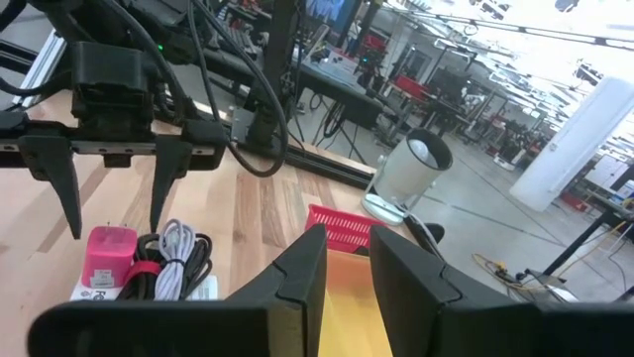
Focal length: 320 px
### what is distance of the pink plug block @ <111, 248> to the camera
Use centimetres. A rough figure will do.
26 centimetres

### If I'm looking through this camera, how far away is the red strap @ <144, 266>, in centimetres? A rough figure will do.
27 centimetres

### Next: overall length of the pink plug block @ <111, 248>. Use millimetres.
50 millimetres

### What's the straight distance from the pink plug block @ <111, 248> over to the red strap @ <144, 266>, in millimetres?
29 millimetres

